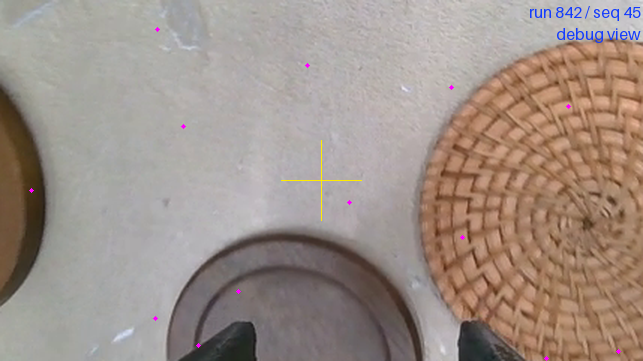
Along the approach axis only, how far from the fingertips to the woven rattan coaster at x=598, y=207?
46 millimeters
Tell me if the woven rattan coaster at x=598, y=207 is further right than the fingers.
Yes
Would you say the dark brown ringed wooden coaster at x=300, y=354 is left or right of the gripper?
Left
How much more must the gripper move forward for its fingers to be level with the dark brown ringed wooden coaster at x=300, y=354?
25 millimeters
